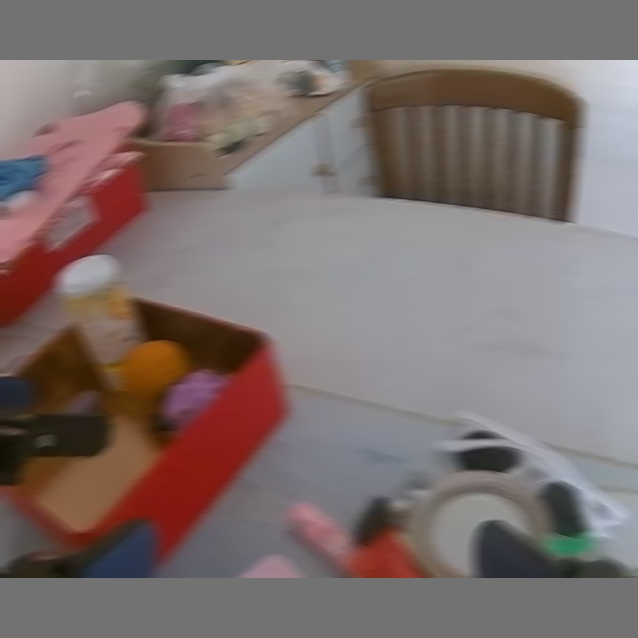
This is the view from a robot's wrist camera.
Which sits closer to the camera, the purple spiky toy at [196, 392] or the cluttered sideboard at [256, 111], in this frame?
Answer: The purple spiky toy.
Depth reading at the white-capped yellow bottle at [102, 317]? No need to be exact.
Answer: Approx. 39 cm.
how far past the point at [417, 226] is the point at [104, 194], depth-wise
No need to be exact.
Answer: Approx. 9 cm.
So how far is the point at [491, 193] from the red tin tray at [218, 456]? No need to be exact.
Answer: Approx. 99 cm.
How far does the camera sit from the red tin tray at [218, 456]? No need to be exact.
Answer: Approx. 34 cm.
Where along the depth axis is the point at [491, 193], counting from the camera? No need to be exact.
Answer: Approx. 115 cm.
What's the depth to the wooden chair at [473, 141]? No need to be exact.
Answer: Approx. 111 cm.
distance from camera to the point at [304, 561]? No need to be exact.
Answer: Approx. 30 cm.
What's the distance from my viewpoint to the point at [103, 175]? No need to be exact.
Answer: Approx. 59 cm.
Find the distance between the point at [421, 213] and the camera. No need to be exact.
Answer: Approx. 60 cm.
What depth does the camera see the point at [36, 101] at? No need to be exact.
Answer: Approx. 78 cm.
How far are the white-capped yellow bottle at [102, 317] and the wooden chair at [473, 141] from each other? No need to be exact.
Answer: Approx. 95 cm.
